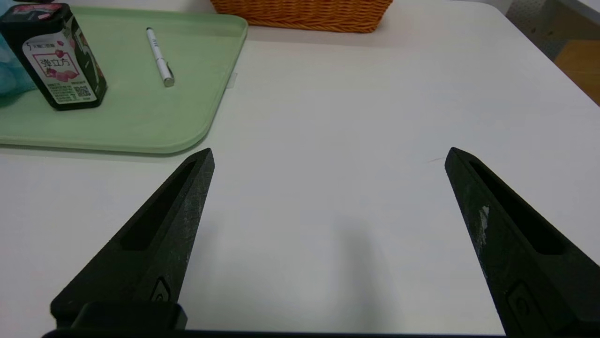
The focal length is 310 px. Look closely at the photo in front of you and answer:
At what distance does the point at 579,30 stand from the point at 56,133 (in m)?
1.000

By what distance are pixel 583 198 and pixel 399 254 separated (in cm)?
16.5

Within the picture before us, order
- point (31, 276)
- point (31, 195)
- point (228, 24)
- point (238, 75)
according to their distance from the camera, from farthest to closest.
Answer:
point (228, 24)
point (238, 75)
point (31, 195)
point (31, 276)

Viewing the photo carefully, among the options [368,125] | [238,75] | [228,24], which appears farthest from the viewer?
[228,24]

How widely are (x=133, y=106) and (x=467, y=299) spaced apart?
311mm

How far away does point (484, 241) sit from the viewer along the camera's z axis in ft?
0.292

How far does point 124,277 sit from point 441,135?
0.278 meters

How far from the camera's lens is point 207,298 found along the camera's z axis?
17.5cm

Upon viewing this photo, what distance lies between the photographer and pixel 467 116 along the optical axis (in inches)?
11.89

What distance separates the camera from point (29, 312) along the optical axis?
166 mm

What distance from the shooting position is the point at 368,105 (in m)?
0.307

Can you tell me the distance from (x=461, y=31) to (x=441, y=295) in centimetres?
41.0

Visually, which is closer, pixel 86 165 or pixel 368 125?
pixel 86 165

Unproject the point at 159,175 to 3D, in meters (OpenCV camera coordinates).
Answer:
(-0.110, 0.003, 0.234)

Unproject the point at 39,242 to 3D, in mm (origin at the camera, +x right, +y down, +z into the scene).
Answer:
(-168, 46, 193)

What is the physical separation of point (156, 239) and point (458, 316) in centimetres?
17.3

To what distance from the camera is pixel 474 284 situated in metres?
0.186

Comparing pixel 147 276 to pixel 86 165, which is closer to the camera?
pixel 147 276

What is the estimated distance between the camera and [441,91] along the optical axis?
1.084 feet

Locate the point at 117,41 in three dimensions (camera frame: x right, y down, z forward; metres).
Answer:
(-0.228, -0.160, 0.372)

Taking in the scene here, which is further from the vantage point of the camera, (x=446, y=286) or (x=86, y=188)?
(x=86, y=188)

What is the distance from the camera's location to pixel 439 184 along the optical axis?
9.44 inches

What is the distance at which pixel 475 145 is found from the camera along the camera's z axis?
0.273 m
